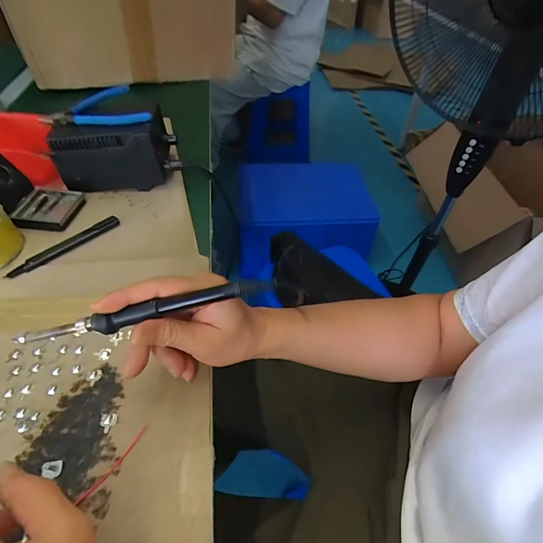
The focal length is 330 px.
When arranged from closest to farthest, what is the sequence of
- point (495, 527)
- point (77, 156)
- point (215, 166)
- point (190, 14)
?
point (495, 527), point (77, 156), point (190, 14), point (215, 166)

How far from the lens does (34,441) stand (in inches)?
10.85

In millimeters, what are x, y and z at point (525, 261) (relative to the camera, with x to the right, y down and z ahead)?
(215, -8, 278)

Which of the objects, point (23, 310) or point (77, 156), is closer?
point (23, 310)

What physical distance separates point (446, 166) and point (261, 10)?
0.99m

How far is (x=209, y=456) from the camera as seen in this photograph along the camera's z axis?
27.6cm

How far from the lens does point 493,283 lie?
0.995 ft

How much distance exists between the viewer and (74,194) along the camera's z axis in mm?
482

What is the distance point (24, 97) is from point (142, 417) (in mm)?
766

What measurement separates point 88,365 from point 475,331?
0.38 metres

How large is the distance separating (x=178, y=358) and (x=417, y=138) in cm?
230.0

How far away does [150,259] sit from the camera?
0.41 metres

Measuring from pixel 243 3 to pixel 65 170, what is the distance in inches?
42.90

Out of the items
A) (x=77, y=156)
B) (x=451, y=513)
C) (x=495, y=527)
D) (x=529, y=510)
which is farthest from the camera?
(x=77, y=156)

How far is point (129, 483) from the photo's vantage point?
0.855ft

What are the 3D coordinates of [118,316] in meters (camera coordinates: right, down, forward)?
(-0.117, 0.034, 0.256)

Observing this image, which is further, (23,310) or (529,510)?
(23,310)

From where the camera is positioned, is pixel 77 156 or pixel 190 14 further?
pixel 190 14

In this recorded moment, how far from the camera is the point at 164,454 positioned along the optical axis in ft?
0.91

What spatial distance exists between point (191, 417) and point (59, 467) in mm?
105

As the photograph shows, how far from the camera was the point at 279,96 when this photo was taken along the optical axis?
1.69 meters

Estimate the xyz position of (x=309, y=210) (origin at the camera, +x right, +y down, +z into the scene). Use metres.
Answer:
(0.207, -0.327, 1.787)

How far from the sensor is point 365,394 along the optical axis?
43.9 centimetres
